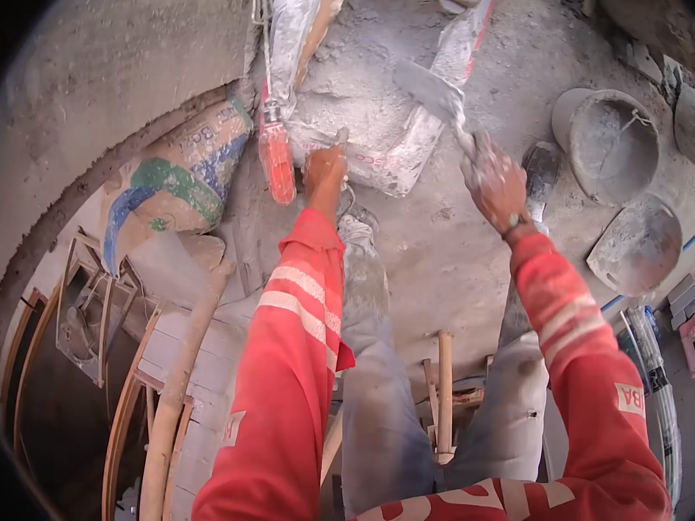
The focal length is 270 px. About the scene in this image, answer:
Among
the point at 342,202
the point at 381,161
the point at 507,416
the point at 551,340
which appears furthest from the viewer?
the point at 342,202

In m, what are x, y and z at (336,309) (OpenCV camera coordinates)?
(-0.013, 0.054, 0.291)

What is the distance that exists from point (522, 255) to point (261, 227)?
0.76 metres

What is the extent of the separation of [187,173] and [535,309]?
622 mm

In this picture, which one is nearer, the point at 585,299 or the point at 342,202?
the point at 585,299

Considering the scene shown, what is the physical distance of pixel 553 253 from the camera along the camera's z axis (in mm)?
271

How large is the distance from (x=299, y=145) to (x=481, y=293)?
85.5cm

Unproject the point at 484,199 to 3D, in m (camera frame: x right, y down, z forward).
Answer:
(0.194, -0.088, 0.336)

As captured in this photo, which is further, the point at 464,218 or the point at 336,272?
the point at 464,218

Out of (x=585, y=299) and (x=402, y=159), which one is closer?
(x=585, y=299)

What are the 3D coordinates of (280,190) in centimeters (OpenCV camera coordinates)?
(-13.1, -13.5, 49.7)

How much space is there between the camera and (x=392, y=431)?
40.9 cm

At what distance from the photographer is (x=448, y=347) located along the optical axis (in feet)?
3.56

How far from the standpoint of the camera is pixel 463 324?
3.699 ft

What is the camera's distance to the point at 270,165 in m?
0.47

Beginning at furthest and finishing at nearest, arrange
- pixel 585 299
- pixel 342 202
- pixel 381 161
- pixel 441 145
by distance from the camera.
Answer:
pixel 342 202 > pixel 441 145 > pixel 381 161 > pixel 585 299

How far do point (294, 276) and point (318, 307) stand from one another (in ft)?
0.14

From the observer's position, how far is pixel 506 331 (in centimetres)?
49.4

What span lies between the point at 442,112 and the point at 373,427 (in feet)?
1.90

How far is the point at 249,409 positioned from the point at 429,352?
1385 mm

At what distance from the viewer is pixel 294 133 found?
479 millimetres

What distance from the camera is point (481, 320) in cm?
109.2

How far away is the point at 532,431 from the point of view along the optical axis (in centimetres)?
31.4
